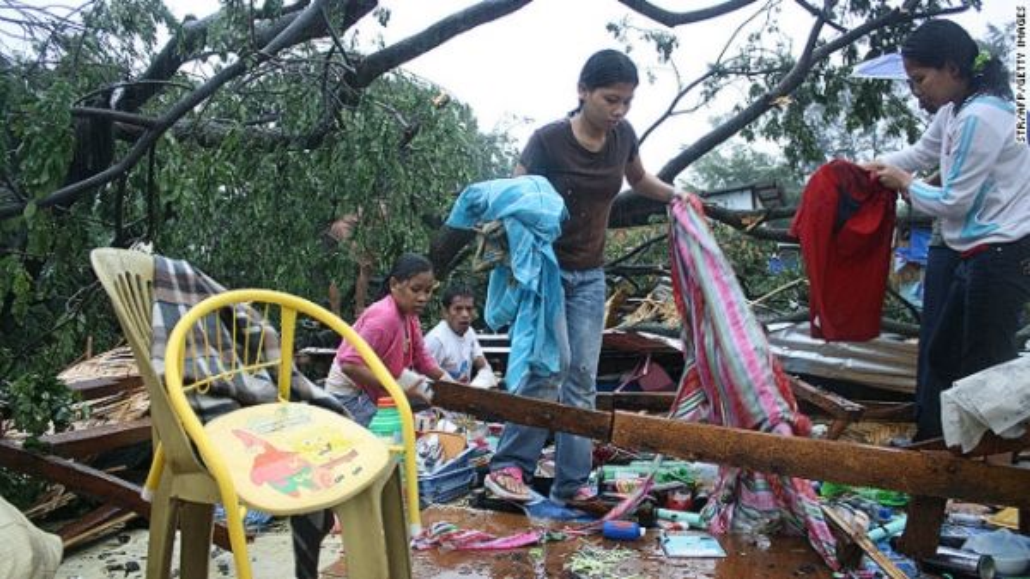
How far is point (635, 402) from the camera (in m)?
3.854
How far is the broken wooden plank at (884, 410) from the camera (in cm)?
355.0
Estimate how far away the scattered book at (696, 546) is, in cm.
283.6
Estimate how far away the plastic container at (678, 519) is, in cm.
315.0
